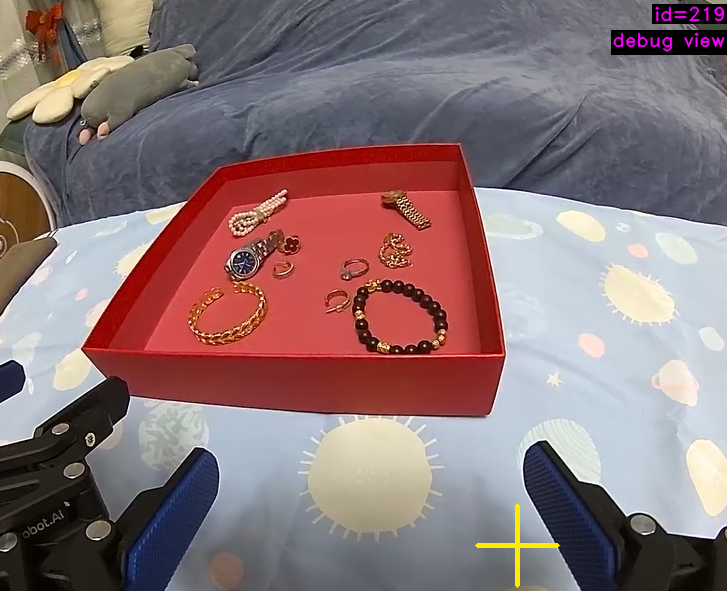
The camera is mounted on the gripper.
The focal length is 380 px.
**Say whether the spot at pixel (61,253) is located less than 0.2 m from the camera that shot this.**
No.

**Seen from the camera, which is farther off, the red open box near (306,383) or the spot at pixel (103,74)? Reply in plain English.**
Between the red open box near (306,383) and the spot at pixel (103,74), the object deeper in the scene is the spot at pixel (103,74).

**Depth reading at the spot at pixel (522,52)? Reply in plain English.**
The scene depth at the spot at pixel (522,52) is 0.831 m.

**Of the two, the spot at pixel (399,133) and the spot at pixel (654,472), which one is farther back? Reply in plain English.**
Out of the spot at pixel (399,133) and the spot at pixel (654,472), the one further from the camera is the spot at pixel (399,133).

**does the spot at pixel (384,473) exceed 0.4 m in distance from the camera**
No.

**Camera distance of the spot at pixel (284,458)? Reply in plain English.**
The estimated depth of the spot at pixel (284,458) from the camera is 0.181 m.

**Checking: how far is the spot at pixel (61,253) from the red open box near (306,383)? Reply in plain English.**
The segment joining the spot at pixel (61,253) and the red open box near (306,383) has a length of 0.454 m.

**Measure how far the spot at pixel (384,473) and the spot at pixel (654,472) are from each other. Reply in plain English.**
In the real scene, the spot at pixel (384,473) and the spot at pixel (654,472) are separated by 0.146 m, point to point.

